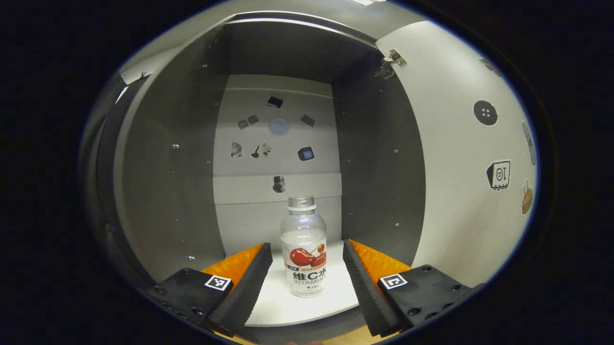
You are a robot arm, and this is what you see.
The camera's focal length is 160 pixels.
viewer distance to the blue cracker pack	not in the image
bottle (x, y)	(303,254)
